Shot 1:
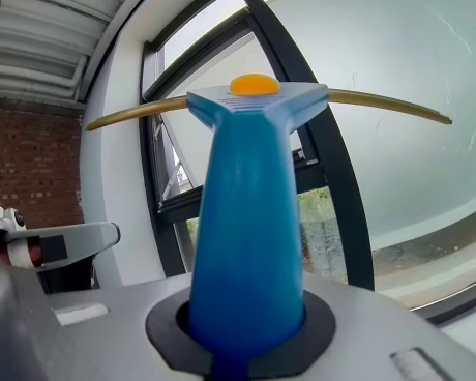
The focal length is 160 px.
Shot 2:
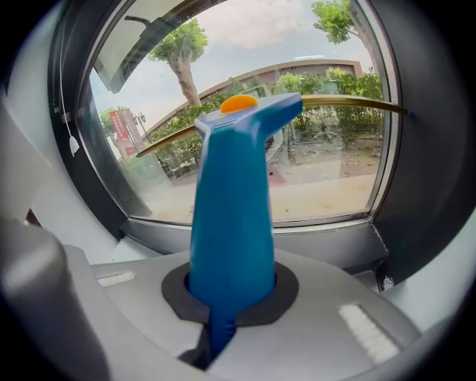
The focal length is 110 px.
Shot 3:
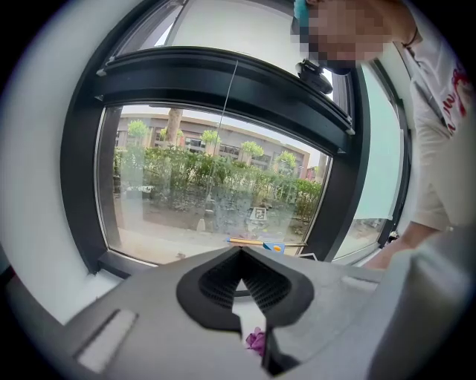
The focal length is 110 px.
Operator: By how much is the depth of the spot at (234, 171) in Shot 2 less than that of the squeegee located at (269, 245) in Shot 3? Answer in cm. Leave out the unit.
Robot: 32
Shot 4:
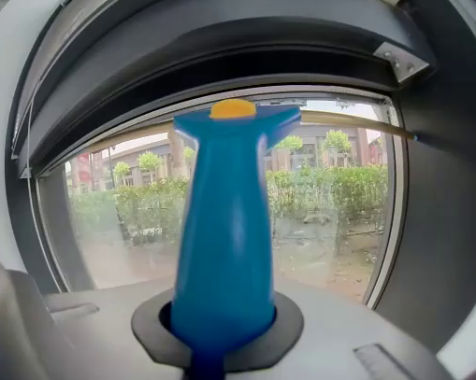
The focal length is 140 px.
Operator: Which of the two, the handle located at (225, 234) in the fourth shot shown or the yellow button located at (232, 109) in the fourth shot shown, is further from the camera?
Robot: yellow button
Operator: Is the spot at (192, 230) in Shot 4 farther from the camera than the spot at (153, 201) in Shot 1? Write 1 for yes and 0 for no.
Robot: 0
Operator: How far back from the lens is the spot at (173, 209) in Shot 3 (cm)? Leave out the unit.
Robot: 33
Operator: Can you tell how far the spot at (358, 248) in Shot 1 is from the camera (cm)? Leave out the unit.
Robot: 35
